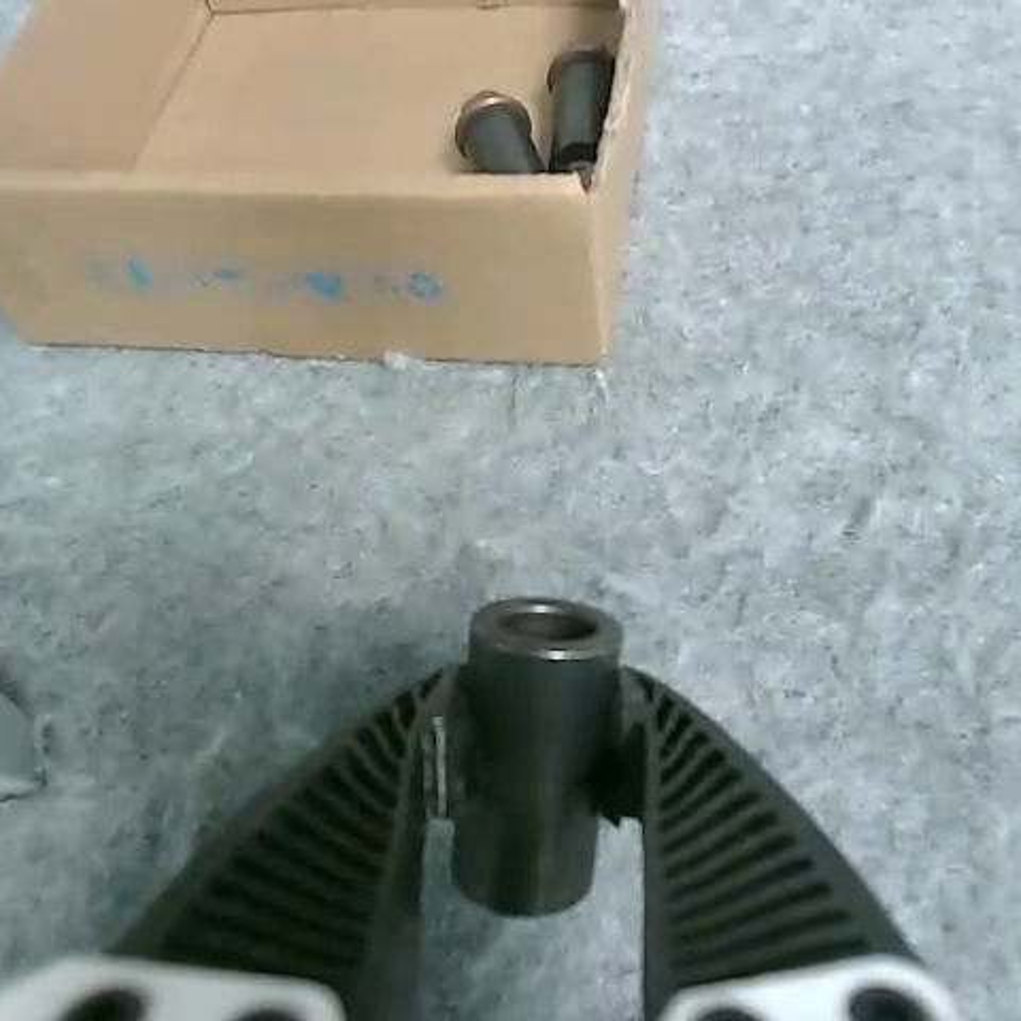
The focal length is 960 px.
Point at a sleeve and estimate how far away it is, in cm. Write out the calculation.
Pixel: (537, 768)
Edge pixels: (533, 598), (533, 915)
Size in the image = 915 - 598 = 317 px
Physical size ≈ 4.1 cm
Depth = focal length · physical size / size in the image = 960 · 4.1 / 317 = 12.4 cm
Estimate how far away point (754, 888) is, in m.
0.087
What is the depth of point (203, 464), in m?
0.220
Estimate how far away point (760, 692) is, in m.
0.178
